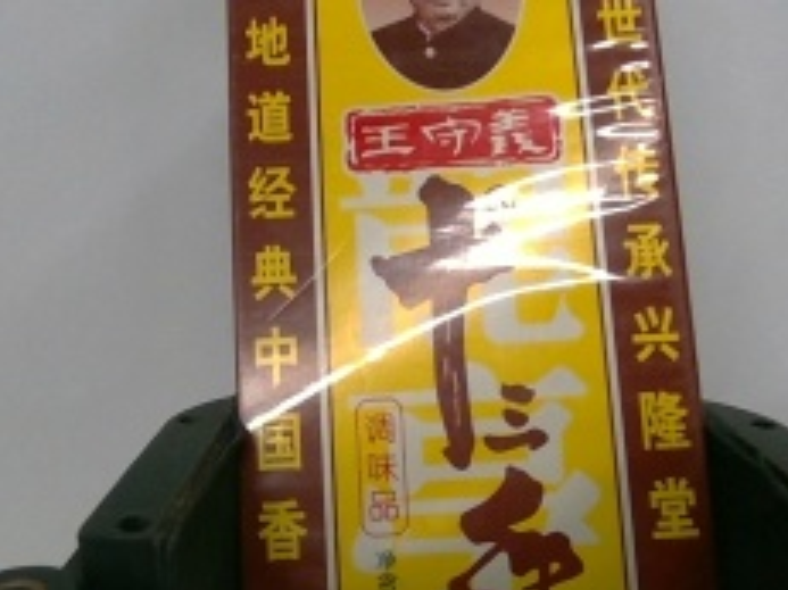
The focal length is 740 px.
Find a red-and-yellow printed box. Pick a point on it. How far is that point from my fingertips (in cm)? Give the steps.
Where the fingertips would meet: pixel (452, 458), depth ≈ 11.4 cm
Red-and-yellow printed box: pixel (475, 503), depth ≈ 8.1 cm
Forward = object depth - fingertip depth = 8.1 - 11.4 = -3.3 cm
Right of the fingertips ≈ 0.0 cm
Down from the fingertips ≈ 0.3 cm
Total distance = sqrt(forward^2 + right^2 + down^2) = sqrt((-3.3)^2 + 0.0^2 + 0.3^2) = 3.3 cm
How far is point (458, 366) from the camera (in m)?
0.083
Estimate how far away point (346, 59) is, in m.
0.090
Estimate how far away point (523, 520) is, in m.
0.080
